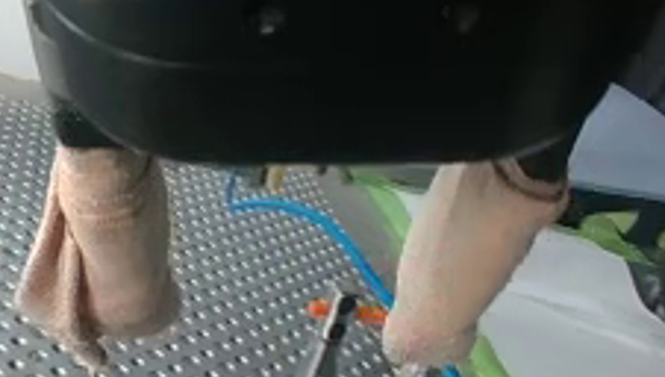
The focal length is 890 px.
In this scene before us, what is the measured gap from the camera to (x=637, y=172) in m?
1.061

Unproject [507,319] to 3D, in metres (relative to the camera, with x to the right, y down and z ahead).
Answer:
(0.133, 0.101, 0.697)

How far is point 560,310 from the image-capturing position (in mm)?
761

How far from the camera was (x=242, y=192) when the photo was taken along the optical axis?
28.84 inches

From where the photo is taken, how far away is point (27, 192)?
23.31 inches

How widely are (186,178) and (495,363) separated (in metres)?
0.281

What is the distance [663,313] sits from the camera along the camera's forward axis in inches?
35.33

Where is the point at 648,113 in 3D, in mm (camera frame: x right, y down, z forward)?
(427, -100, 1281)

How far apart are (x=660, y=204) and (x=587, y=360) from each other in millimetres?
391

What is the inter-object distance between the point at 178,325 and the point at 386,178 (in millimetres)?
439

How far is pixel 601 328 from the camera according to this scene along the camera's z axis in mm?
756

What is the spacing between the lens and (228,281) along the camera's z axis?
0.575 m

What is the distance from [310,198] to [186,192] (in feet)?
0.411

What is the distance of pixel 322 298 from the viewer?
0.599 metres

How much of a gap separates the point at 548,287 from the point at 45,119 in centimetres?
45.6

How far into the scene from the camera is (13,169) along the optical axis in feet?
2.022

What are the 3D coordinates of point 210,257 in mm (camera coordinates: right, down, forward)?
(-82, 47, 597)

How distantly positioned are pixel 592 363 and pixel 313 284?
0.224m
